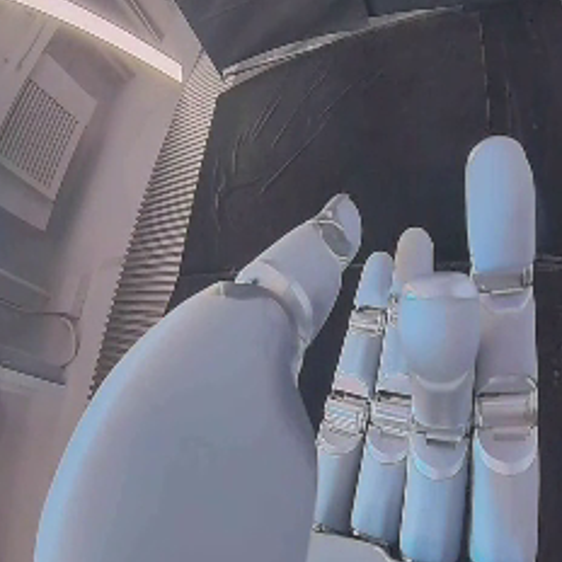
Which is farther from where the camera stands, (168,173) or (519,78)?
(168,173)

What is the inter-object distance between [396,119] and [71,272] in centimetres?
164.0

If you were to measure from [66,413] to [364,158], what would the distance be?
1562mm

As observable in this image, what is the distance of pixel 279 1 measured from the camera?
111.6cm

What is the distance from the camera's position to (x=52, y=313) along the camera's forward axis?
151.5 cm

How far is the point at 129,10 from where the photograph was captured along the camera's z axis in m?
1.895

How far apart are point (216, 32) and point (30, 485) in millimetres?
1907

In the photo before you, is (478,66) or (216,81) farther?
(216,81)

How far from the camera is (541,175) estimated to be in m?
0.669

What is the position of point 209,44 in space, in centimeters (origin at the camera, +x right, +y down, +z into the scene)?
(-30.7, -83.0, 130.7)

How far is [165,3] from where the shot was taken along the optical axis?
1941 mm

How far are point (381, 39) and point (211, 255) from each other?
0.857 m

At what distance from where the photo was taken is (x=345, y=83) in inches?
41.59

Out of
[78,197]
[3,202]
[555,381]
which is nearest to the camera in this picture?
[555,381]

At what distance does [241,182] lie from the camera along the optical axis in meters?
1.135

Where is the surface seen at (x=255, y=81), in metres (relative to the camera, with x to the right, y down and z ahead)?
(-0.107, -0.676, 1.312)

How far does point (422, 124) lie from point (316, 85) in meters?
0.423

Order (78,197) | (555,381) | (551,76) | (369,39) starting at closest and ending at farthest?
(555,381)
(551,76)
(369,39)
(78,197)

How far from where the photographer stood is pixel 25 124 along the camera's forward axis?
137.7 centimetres

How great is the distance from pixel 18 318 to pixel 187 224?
108.4 centimetres

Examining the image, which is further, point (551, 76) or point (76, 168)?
point (76, 168)

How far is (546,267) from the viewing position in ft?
2.033

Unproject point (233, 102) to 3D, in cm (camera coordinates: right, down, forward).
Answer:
(-19.8, -60.7, 133.4)
